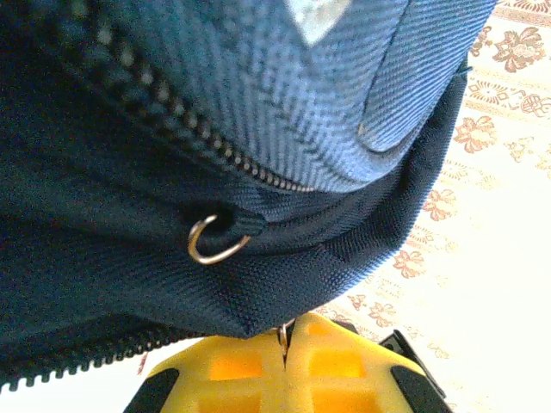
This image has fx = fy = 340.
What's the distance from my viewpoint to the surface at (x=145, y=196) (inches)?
Around 2.4 in
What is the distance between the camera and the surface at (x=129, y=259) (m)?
Around 0.064 m
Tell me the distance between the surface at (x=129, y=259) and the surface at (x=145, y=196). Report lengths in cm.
Around 1.3 cm
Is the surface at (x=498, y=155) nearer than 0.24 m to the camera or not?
No
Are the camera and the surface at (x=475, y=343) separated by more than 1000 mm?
No
